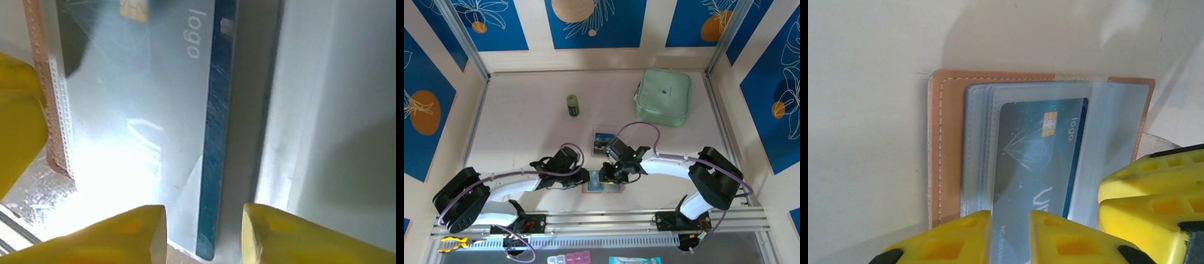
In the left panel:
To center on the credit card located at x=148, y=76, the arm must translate left.
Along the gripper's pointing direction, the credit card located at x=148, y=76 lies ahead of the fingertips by 0.9 in.
